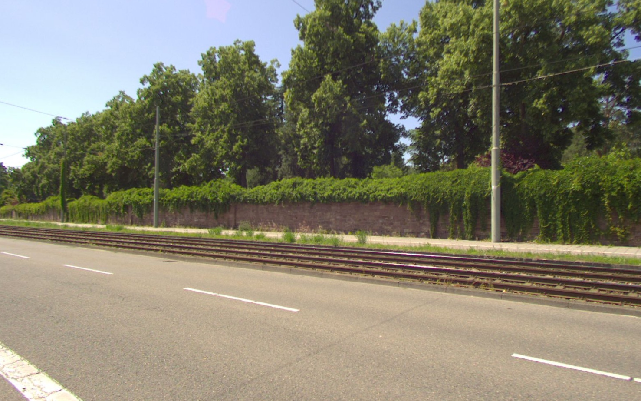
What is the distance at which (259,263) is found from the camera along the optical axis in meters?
13.2

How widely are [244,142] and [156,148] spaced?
8924 mm

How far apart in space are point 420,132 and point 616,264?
21079 mm

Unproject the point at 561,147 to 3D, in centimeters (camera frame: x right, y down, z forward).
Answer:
(1259, -266, 2271)

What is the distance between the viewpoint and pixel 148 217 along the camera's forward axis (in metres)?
38.3

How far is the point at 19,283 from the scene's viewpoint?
29.3 feet

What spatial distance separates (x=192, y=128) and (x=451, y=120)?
840 inches

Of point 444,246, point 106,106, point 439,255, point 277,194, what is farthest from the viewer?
point 106,106

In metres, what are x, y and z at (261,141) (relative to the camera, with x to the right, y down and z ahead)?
(-4.71, -4.51, 34.17)

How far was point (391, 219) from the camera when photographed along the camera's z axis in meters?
22.7

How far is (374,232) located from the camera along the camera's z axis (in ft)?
76.7

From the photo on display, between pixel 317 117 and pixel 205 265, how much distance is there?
16.3m

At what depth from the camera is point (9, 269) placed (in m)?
11.3

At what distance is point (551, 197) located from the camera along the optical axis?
58.3 ft

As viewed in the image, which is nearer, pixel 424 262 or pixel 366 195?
pixel 424 262

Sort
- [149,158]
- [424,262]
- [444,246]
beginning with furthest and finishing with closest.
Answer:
[149,158], [444,246], [424,262]

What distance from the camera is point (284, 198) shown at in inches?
1074

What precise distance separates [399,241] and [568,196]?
23.7 ft

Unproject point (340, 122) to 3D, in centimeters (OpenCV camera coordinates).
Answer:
(130, -500, 2872)

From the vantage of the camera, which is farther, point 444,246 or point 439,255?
point 444,246

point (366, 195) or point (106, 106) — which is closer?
point (366, 195)

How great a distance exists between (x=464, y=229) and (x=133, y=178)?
135ft

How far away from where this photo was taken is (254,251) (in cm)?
1782
